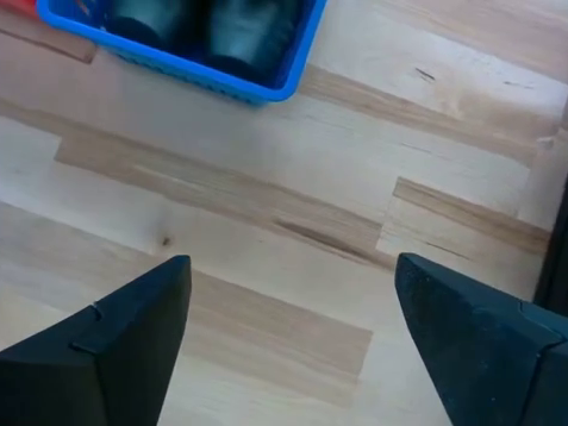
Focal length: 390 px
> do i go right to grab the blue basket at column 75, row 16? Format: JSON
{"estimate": false}
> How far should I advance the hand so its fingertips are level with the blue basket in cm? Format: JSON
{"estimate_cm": 9.5}
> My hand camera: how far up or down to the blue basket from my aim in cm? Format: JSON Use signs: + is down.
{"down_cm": -7.8}
